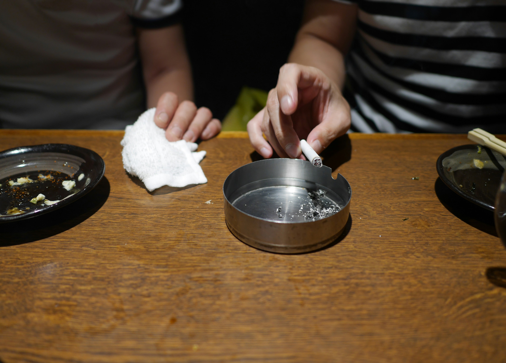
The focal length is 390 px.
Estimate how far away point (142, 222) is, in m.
0.360
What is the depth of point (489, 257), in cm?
32.0
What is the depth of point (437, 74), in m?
0.551
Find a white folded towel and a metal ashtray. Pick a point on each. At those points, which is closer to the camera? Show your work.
White folded towel: at (159, 156), depth ~ 42.4 cm
Metal ashtray: at (286, 205), depth ~ 37.1 cm
Comparison: 37.1 < 42.4
Closer to the camera: metal ashtray
